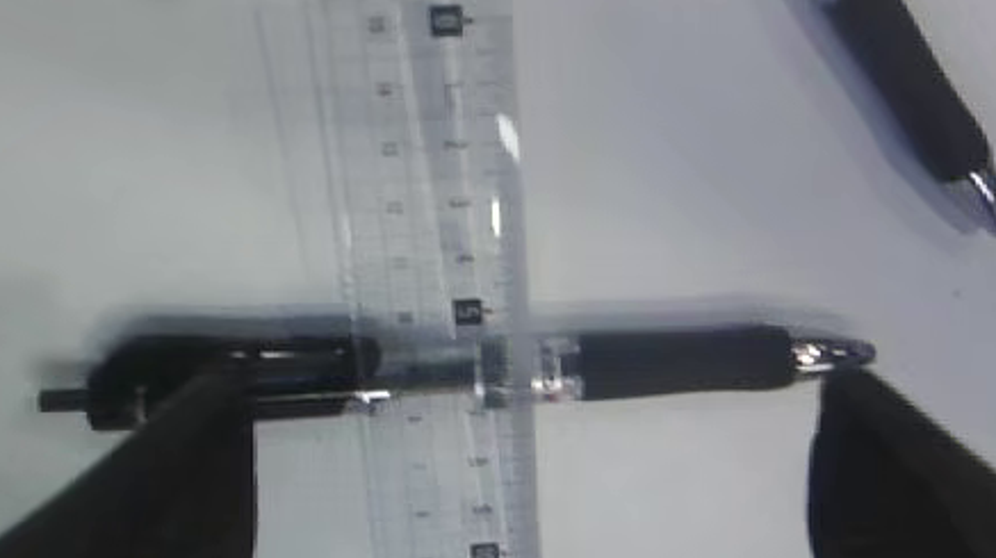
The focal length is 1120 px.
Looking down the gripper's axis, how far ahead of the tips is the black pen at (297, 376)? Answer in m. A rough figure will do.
Estimated 0.07 m.
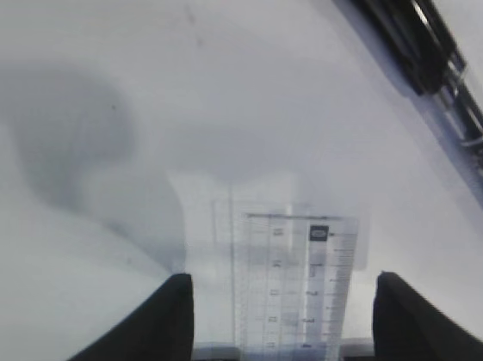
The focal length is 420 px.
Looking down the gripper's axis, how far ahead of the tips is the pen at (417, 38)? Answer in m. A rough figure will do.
Estimated 0.01 m.
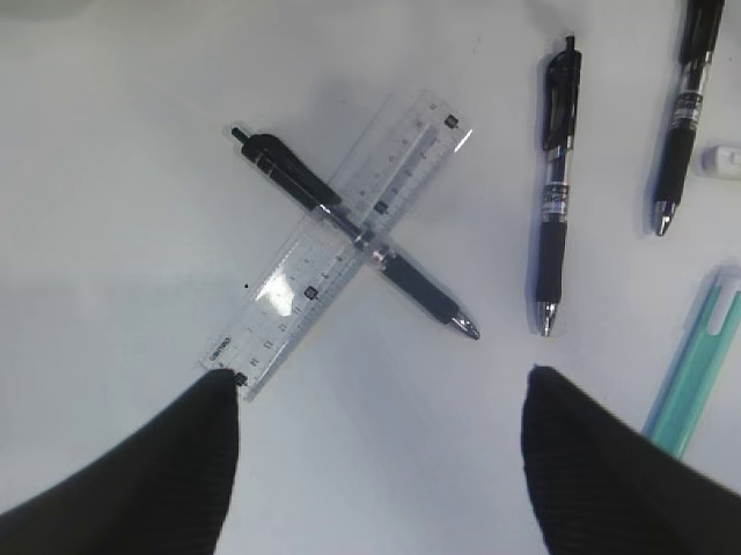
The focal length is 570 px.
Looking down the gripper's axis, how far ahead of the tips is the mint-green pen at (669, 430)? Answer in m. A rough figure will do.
Estimated 0.12 m.
